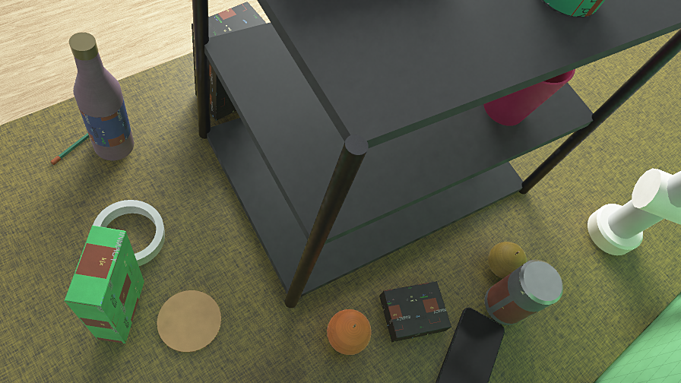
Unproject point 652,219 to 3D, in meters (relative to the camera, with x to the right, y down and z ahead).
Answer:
(0.498, 0.045, 0.855)

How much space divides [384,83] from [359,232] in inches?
16.69

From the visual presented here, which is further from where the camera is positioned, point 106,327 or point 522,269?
point 522,269

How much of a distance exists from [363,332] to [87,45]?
50.7 centimetres

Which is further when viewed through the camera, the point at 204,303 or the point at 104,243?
the point at 204,303

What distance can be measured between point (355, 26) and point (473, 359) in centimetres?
53.9

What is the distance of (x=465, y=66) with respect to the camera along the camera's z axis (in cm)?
48.1

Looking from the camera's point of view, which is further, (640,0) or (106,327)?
(106,327)

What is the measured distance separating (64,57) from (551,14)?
1.737 m

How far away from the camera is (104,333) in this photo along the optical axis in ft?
2.219

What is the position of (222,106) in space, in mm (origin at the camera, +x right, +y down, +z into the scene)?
(-195, -141, 883)

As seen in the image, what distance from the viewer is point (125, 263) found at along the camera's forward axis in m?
0.628

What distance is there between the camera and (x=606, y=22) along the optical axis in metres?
0.552

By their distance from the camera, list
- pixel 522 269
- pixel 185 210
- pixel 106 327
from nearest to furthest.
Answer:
pixel 106 327
pixel 522 269
pixel 185 210

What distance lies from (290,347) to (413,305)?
0.623ft

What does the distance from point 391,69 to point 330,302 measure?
0.436 m

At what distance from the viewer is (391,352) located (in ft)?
2.564

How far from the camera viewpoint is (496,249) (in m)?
0.850

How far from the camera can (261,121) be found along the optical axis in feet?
2.161

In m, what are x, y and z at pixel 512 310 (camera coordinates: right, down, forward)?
(0.252, 0.174, 0.784)

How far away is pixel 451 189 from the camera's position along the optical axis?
36.24 inches

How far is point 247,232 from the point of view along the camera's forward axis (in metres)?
0.825

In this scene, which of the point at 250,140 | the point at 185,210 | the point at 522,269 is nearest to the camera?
the point at 522,269
